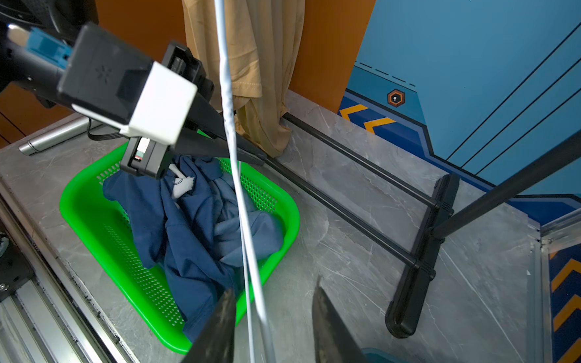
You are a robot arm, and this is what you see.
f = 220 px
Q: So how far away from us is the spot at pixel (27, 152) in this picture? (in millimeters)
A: 477
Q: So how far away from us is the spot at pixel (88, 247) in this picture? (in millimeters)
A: 312
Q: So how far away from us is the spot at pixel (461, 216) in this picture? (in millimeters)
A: 410
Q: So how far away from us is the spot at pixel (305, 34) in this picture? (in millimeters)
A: 623
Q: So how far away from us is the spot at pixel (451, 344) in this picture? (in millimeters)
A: 406
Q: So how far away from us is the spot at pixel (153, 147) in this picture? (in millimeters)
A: 160
